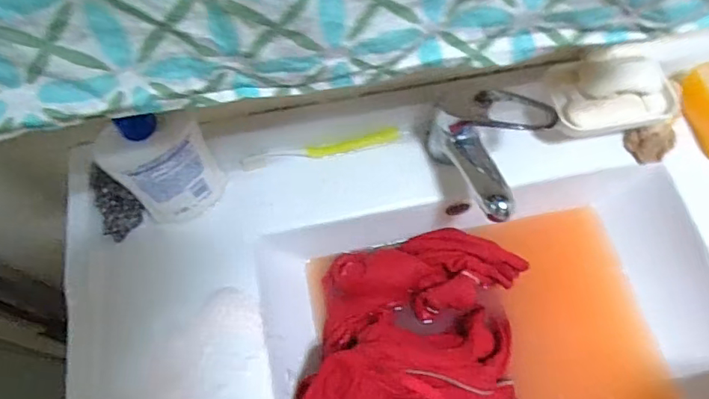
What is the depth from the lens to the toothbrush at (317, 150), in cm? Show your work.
Opposite edges: (241, 165), (407, 131)
Physical size across the line of sight ≈ 19.3 cm
Apparent size = √((407 - 241)² + (165 - 131)²) = 169 px
Focal length ≈ 530 px
Depth = focal length × physical size / apparent size = 530 × 19.3 / 169 = 60.5 cm
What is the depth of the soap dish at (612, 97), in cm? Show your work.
Opposite edges: (552, 105), (672, 82)
Physical size across the line of sight ≈ 13.3 cm
Apparent size = √((672 - 552)² + (105 - 82)²) = 122 px
Depth = focal length × physical size / apparent size = 530 × 13.3 / 122 = 57.8 cm
